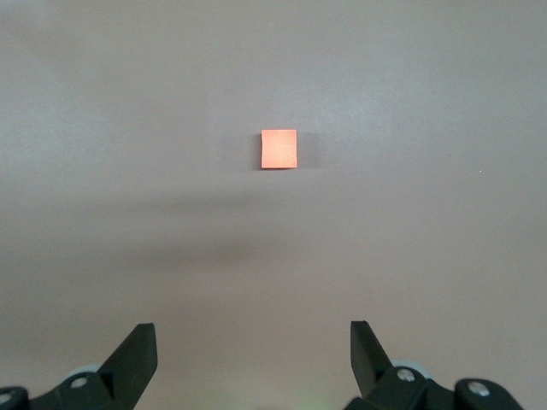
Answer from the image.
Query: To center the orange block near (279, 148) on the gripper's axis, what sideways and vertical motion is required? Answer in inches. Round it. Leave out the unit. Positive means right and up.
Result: 1, 4
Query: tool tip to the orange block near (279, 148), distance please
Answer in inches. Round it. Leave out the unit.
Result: 17
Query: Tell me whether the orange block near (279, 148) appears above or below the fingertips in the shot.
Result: above
